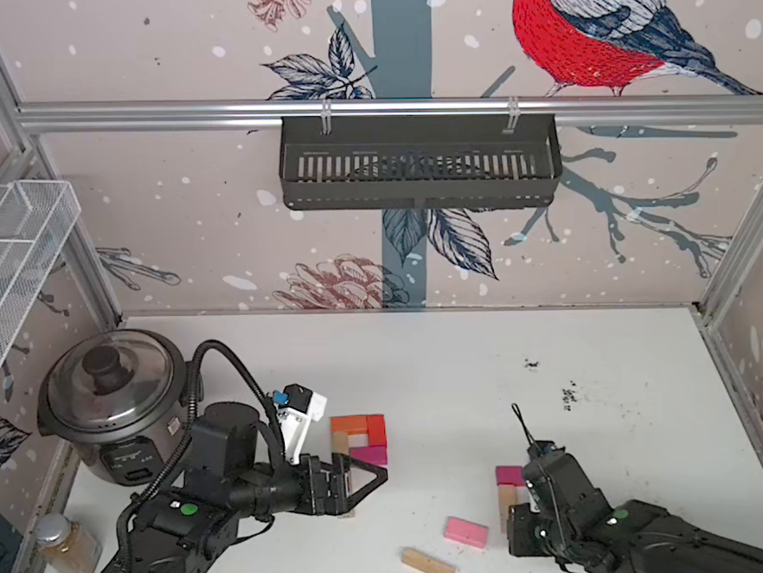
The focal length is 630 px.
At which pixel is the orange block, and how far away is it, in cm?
(349, 425), 105.8 cm
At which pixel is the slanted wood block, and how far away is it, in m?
(415, 560), 0.907 m
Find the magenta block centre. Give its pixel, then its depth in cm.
(378, 456), 101.5 cm
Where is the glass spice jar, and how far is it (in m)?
(67, 547), 0.844 m
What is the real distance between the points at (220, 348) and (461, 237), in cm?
62.3
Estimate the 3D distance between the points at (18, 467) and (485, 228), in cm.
87.8
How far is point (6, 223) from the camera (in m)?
0.90
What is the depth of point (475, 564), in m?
0.91
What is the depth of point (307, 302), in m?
1.28
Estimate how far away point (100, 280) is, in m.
1.21
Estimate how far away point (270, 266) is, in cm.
121.2
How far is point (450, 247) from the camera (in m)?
1.18
